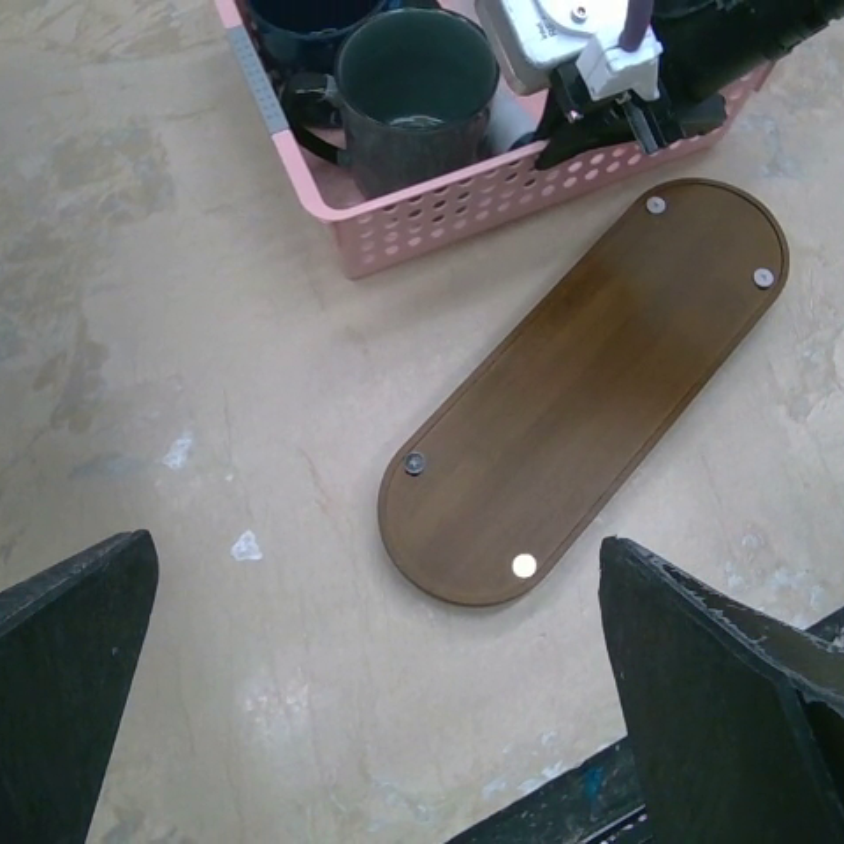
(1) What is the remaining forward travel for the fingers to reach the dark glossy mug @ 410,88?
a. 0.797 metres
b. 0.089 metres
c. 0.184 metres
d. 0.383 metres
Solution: d
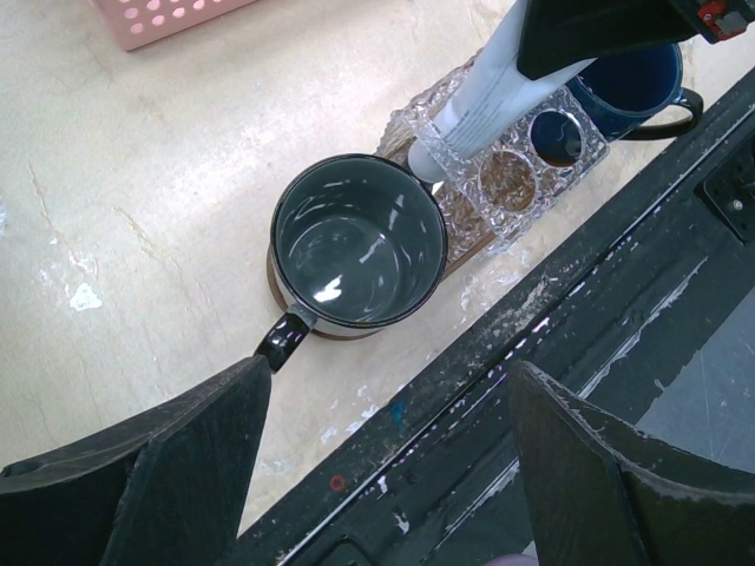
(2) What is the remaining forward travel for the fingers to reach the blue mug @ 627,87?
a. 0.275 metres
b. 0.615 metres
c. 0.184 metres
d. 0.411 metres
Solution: a
